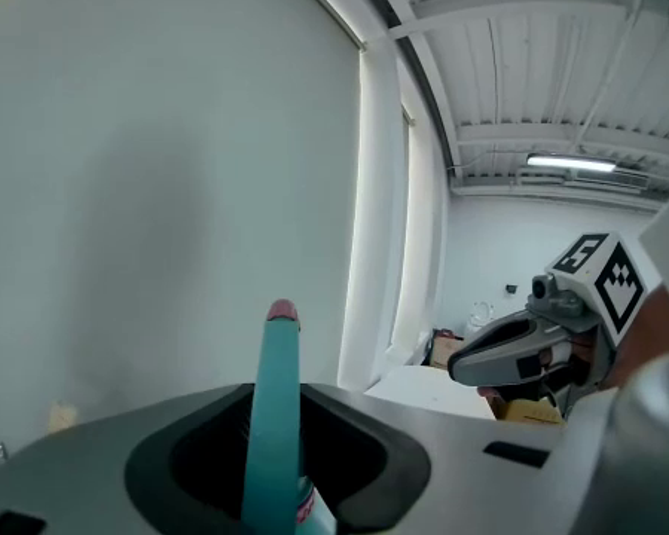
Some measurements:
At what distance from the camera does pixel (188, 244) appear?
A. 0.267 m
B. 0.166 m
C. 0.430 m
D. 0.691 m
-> C.
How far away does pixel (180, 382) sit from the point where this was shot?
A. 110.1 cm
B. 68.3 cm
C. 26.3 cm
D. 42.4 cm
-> D.
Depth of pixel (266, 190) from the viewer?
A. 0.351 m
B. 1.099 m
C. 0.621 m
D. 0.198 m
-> C.
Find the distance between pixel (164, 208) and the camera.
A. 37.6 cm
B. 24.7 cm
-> A.
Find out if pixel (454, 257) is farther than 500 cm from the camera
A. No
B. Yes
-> A.
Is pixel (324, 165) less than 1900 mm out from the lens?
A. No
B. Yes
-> B.
